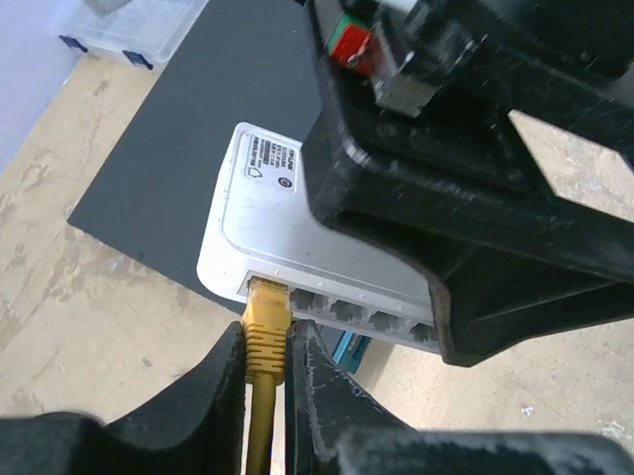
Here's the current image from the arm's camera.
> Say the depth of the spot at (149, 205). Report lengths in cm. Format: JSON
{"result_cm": 41.3}
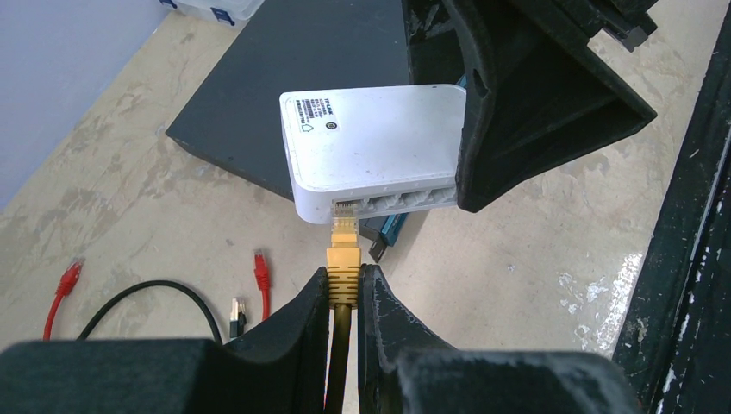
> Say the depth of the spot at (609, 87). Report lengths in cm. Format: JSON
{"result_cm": 11.2}
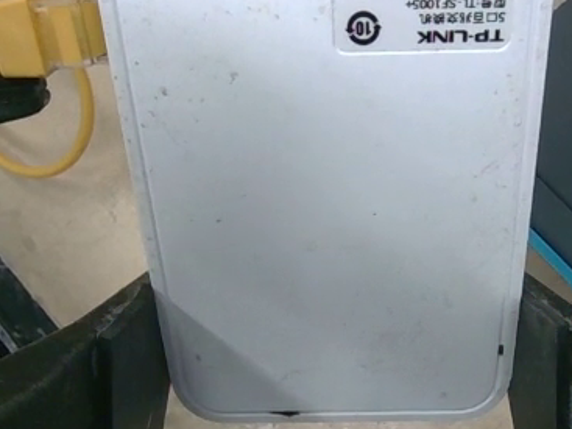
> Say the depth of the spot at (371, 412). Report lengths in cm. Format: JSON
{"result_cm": 13.4}
